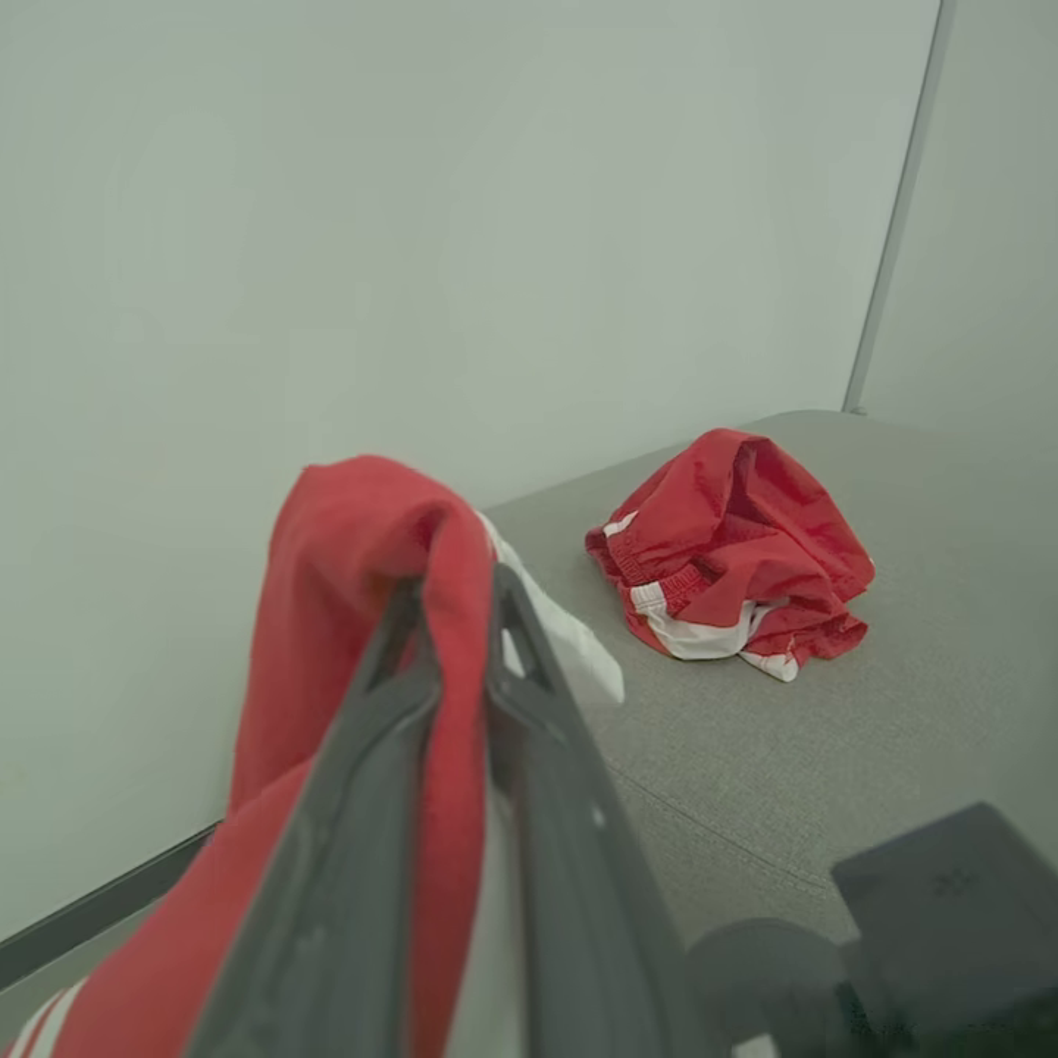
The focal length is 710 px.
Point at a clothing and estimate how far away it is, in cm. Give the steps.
Pixel: (733, 560)
Opposite edges: (659, 470), (805, 661)
Apparent size = √((805 - 659)² + (661 - 470)²) = 240 px
Physical size ≈ 18.0 cm
Depth = focal length × physical size / apparent size = 710 × 18.0 / 240 = 53.2 cm
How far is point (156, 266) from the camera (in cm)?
53.0
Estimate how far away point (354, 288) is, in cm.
65.8
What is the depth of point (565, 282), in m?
0.861
